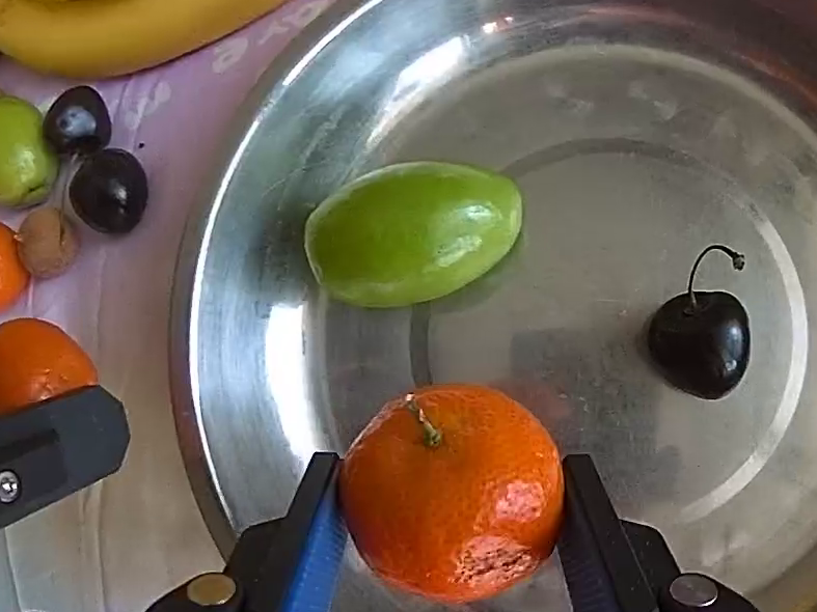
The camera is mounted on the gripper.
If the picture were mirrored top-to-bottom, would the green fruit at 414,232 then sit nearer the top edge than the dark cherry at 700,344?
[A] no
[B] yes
[A] no
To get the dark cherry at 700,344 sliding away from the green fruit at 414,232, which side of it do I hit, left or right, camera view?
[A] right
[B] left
[B] left
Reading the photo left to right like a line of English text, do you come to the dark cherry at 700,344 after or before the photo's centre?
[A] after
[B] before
[A] after
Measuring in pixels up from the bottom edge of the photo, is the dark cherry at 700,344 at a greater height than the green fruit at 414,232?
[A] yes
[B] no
[B] no
